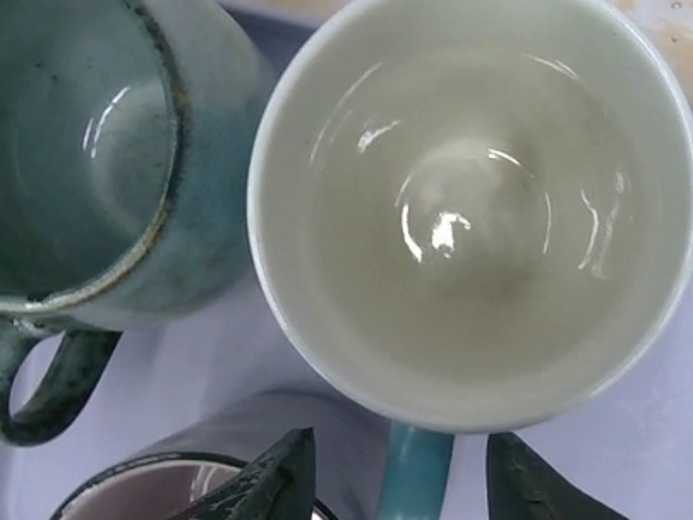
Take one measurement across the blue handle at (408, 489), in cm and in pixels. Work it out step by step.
Real size ≈ 1.4 cm
Endpoints: (383, 485), (442, 495)
Size in pixels = sqrt((442 - 383)^2 + (495 - 485)^2) = 60 px
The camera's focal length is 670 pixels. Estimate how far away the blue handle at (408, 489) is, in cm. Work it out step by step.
Depth = focal length * real size / size in pixels = 670 * 1.4 / 60 = 15.6 cm
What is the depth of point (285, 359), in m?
0.234
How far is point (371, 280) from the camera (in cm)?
15.1
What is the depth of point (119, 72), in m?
0.204
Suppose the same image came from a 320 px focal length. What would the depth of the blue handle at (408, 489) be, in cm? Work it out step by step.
Depth = focal length * real size / size in pixels = 320 * 1.4 / 60 = 7.5 cm
